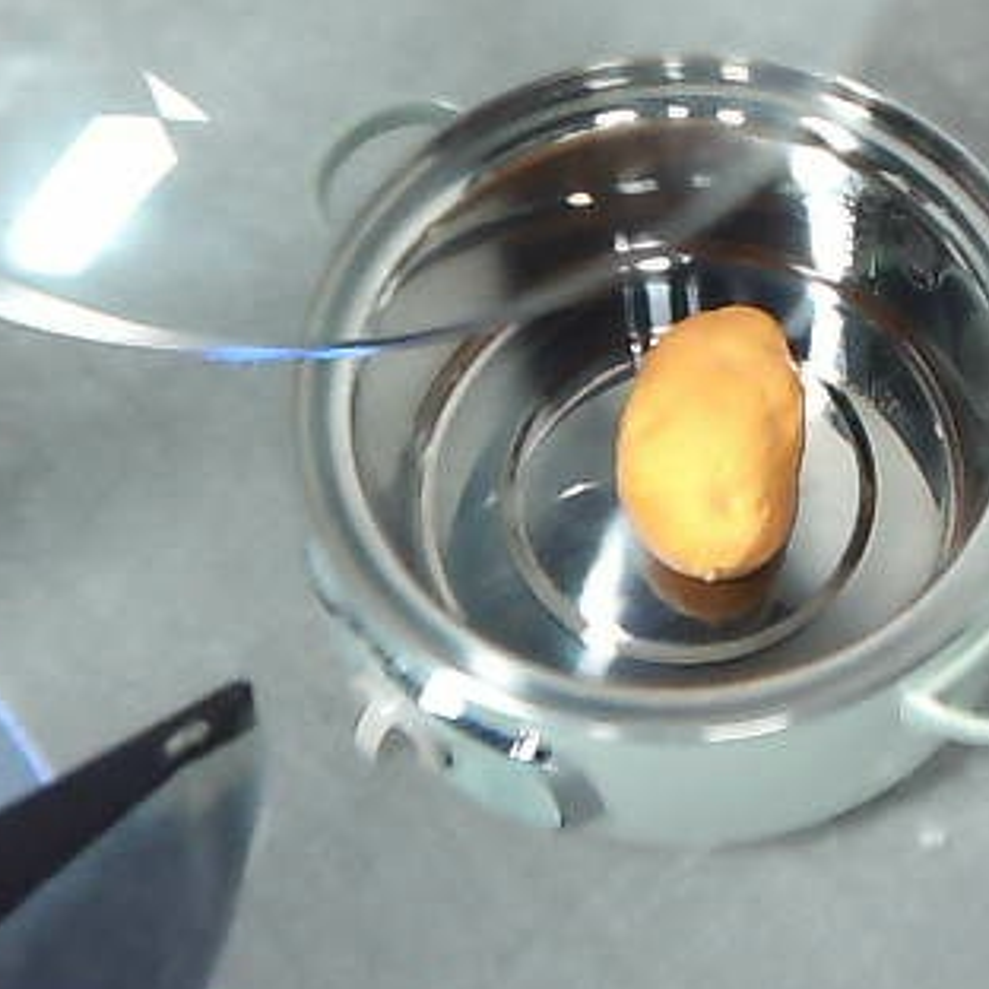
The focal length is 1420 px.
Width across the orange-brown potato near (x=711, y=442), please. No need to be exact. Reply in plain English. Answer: The orange-brown potato near (x=711, y=442) is roughly 59 mm across.
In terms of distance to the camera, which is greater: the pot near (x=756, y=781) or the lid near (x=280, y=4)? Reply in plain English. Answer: Comparing how far the pot near (x=756, y=781) and the lid near (x=280, y=4) are from the camera, the farther is the lid.
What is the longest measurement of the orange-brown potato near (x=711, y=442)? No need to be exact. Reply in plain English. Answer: The true length of the orange-brown potato near (x=711, y=442), not its pixel size, is 90 mm.
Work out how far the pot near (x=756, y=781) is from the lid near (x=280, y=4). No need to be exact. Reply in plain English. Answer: The pot near (x=756, y=781) and the lid near (x=280, y=4) are 466 mm apart.
